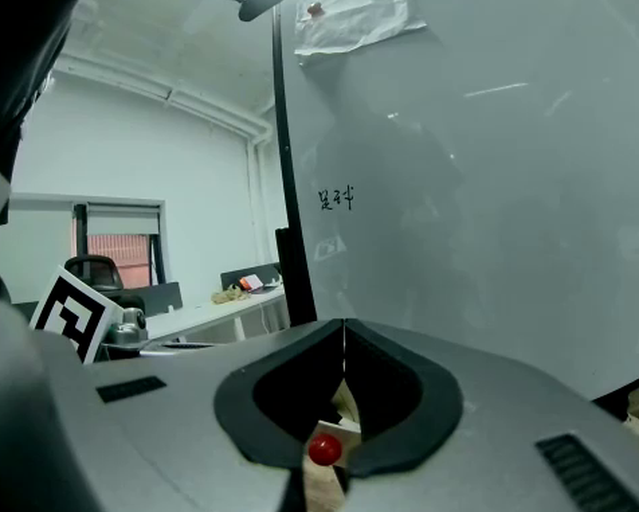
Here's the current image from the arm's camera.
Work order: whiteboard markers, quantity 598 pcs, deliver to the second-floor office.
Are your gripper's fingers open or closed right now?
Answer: The fingertips are together, so the gripper looks closed.
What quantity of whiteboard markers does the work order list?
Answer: 598 pcs
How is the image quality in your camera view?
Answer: The scene is fairly bright with a cool greenish tint, and it looks a little soft.
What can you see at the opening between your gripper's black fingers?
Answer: A small red ball-like object and some pale tan material
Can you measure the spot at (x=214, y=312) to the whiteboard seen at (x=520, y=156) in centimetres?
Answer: 186.5
